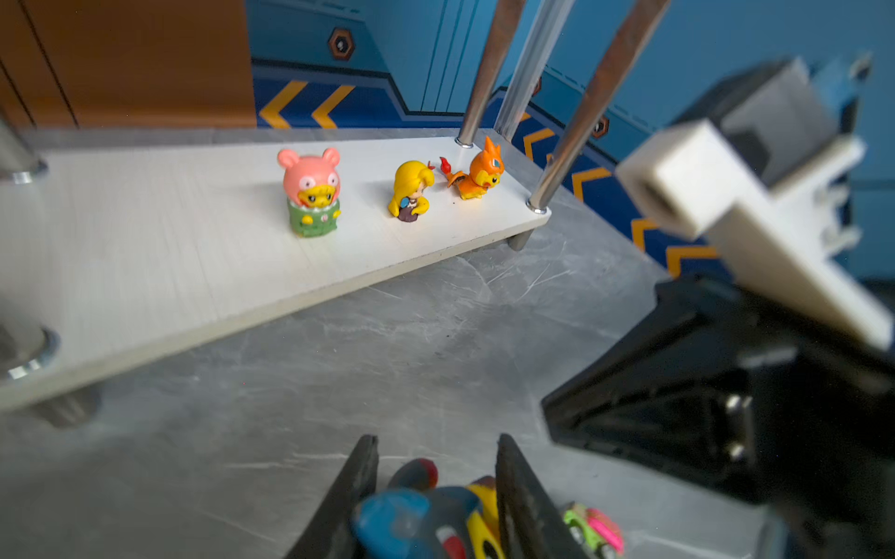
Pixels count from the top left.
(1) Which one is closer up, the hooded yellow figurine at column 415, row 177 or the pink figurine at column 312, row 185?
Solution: pink figurine
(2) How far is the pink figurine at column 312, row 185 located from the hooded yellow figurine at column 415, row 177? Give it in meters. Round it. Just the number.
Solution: 0.09
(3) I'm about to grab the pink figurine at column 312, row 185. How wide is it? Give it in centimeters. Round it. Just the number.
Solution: 4
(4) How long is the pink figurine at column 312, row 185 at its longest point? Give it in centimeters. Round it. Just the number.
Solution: 6
